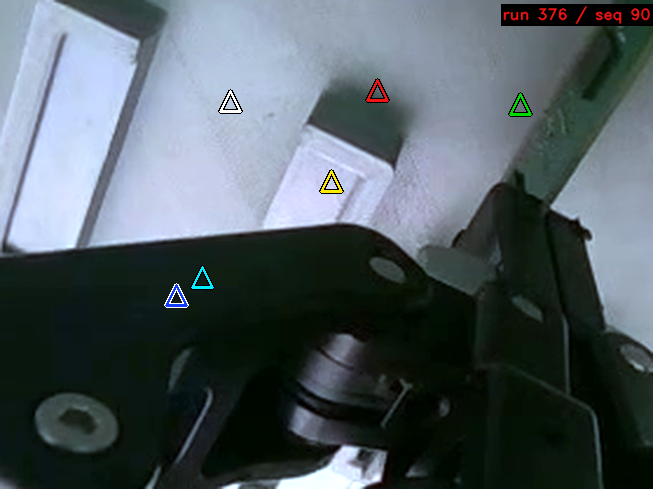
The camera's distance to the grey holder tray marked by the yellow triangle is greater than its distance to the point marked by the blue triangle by 7.2 cm.
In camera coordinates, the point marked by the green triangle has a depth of 16.7 cm.
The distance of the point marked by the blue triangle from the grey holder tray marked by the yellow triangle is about 7.6 cm.
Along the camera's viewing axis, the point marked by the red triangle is 17.0 cm out.
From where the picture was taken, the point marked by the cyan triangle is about 10.1 cm away.
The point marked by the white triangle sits 17.6 cm from the camera.
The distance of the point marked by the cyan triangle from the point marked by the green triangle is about 8.7 cm.
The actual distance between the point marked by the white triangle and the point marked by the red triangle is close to 2.7 cm.
